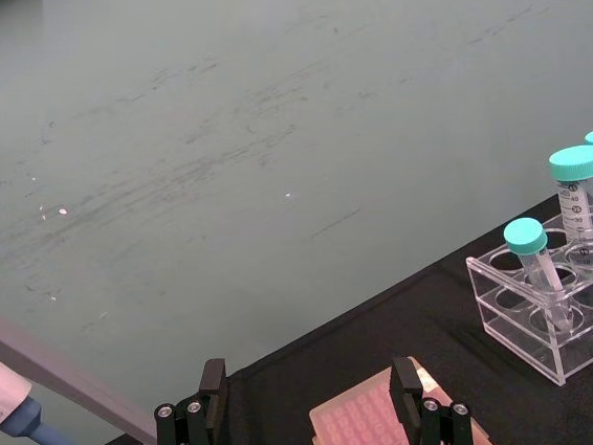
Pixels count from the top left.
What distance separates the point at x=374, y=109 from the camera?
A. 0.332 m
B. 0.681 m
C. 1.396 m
B.

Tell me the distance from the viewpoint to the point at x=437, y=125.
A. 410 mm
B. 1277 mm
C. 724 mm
C.

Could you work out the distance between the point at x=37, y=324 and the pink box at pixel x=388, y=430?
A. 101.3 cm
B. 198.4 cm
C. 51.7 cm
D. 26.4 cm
C.

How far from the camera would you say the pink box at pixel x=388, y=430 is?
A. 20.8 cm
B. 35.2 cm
B.

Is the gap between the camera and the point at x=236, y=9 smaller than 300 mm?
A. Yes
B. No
B.

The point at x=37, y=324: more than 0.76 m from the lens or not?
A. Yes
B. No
B.

